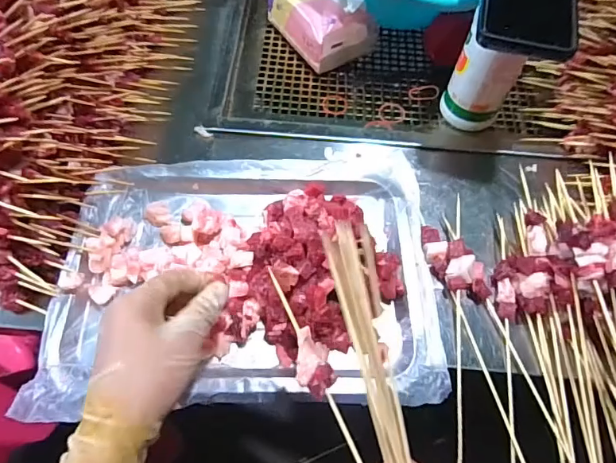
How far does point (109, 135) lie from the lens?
455 mm

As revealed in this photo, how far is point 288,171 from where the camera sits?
449 mm

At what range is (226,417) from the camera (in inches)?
34.04

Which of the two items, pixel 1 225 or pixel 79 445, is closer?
pixel 79 445

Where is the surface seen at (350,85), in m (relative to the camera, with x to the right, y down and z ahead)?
(0.051, -0.180, 0.552)

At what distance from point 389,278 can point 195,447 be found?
61.4 centimetres

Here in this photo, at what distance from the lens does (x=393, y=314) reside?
15.87 inches

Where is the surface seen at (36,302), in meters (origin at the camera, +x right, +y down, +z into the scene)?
(-0.228, 0.059, 0.383)

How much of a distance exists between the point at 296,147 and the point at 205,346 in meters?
0.222

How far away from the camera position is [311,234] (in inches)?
15.27

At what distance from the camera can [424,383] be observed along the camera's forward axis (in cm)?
36.6

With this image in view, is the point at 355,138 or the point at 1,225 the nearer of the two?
the point at 1,225

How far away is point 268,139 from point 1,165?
0.802ft

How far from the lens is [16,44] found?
353 millimetres

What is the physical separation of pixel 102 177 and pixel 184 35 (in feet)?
0.723

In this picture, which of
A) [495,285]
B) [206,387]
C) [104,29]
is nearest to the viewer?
[206,387]

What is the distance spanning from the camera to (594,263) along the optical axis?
0.358 meters

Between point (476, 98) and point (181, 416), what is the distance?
2.353 ft

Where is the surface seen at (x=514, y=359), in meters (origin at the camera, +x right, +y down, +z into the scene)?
(0.171, 0.105, 0.393)

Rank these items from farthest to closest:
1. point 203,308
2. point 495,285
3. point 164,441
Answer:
1. point 164,441
2. point 495,285
3. point 203,308

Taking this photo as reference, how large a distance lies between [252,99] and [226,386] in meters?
0.325

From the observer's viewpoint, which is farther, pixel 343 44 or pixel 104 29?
pixel 343 44

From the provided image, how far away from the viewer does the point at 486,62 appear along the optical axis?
17.50 inches
